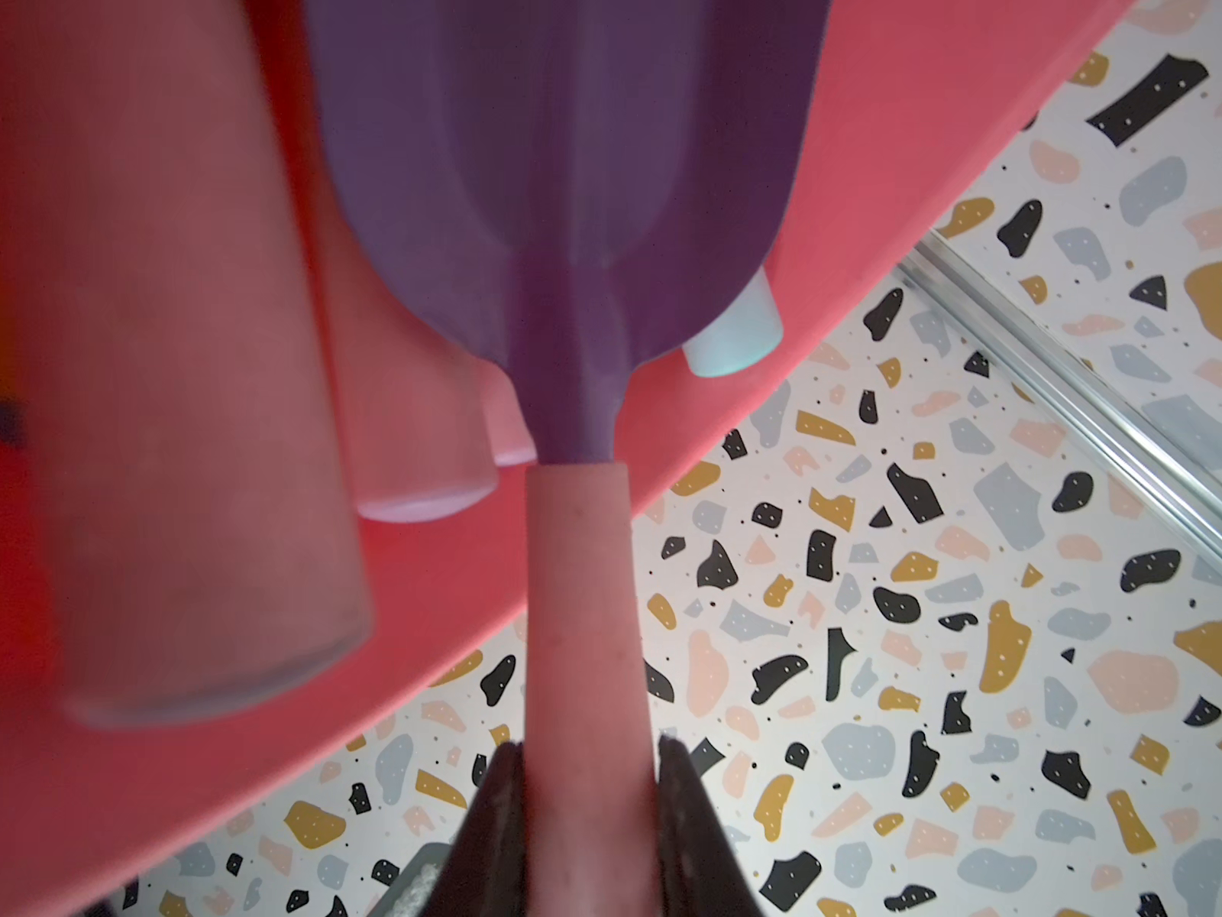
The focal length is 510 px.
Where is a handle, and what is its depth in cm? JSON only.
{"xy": [589, 730], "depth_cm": 7.7}
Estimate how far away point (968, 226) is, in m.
0.44
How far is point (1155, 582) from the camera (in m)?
0.44
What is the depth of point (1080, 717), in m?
0.45
